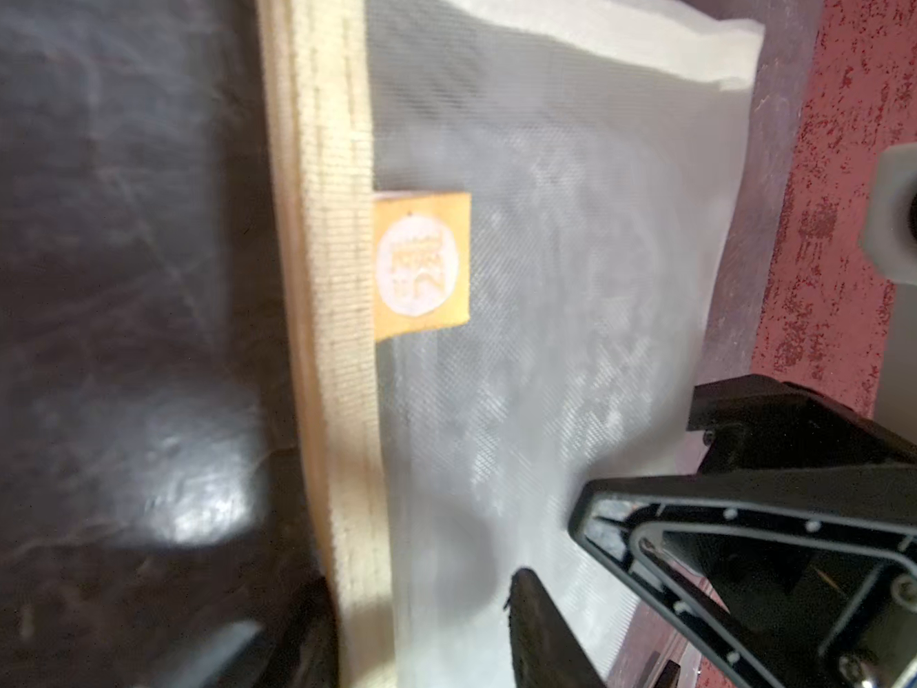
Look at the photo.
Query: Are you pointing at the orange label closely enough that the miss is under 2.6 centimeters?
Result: No.
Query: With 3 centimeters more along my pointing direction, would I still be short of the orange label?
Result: No.
